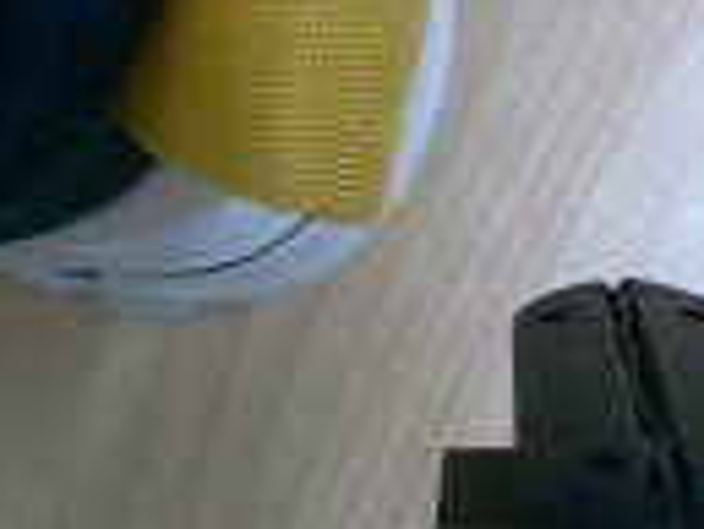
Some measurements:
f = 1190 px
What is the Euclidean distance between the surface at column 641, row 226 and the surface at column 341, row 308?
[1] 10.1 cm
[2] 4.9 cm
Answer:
2
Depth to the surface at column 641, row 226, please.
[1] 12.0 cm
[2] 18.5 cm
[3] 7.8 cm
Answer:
2
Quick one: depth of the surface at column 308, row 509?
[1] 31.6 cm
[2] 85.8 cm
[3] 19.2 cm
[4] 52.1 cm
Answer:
3
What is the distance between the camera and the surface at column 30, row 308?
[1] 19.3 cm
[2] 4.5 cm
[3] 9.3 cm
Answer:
1
